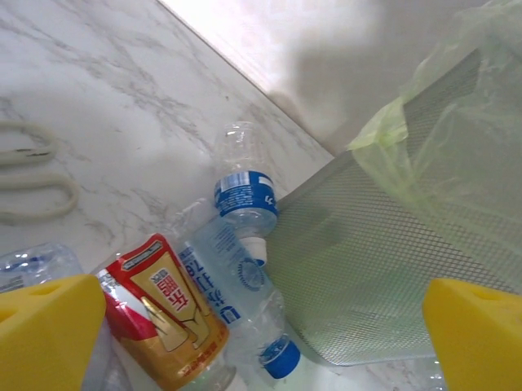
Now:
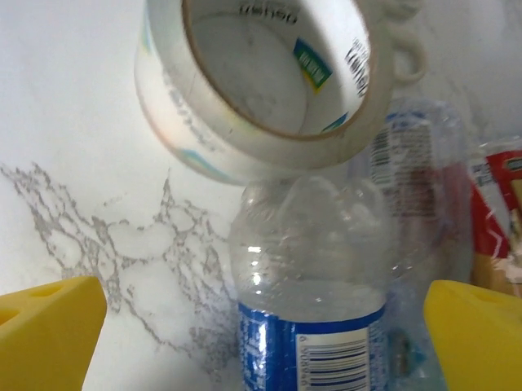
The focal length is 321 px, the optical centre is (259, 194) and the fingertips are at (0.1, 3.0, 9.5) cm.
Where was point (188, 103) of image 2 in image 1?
out of view
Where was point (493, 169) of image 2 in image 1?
[114, 274]
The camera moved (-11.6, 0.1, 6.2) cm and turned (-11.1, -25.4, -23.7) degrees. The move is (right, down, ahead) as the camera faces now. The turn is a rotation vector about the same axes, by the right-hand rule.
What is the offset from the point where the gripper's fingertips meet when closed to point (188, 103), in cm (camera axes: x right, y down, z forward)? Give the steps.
Same point in image 1: out of view, so can't triangulate
Estimated depth ≈ 9.7 cm
Right of the camera = (x − centre x) × depth / focal length = (188 − 259) × 9.7 / 321 = -2.1 cm
Down from the camera = (y − centre y) × depth / focal length = (103 − 194) × 9.7 / 321 = -2.7 cm
From the fingertips = (right, down, depth) − fingertips = (-2.1, -2.7, 9.7) − (0.1, 3.0, 9.5) = (-2.2, -5.7, 0.2) cm
Between the fingers? no
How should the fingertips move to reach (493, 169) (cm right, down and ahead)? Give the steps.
Same point in image 1: (114, 274)
Lens distortion: small
With the camera's turn undone = (114, 274) rotated by (11.1, 25.4, 23.7) degrees = (258, 176)
Disparity in x = 258 − 493 = -235 px
Pixels from centre = 258 − 259 = -1 px
Depth = (focal length × move right − pixels from centre × move ahead) / disparity = (321 × (-11.6) − (-1) × 6.2) / (-235) = (-3723.6 − (-6.2)) / (-235) = -3717.4 / (-235) = 15.8 cm
Right of the camera ≈ 11.7 cm
Down from the camera ≈ -1.3 cm
From the fingertips = (right, down, depth) − fingertips = (11.7, -1.3, 15.8) − (0.1, 3.0, 9.5) = (11.6, -4.3, 6.3) cm
Between the fingers? no
